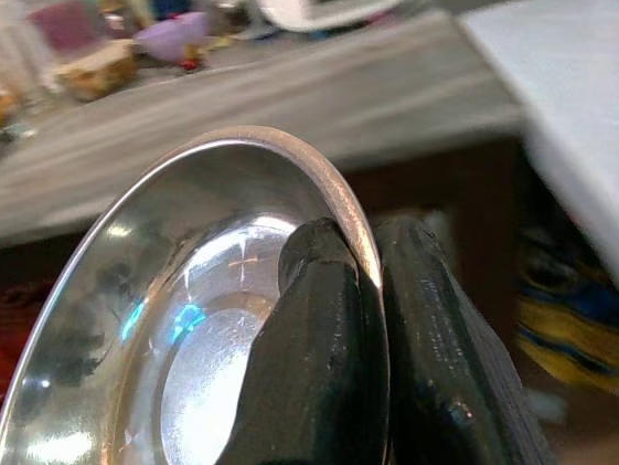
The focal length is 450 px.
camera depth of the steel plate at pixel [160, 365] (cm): 17
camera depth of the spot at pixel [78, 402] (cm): 17
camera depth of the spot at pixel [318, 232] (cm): 9
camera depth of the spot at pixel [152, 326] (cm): 18
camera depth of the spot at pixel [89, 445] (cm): 17
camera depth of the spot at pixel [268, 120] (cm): 48
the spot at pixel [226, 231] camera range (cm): 17
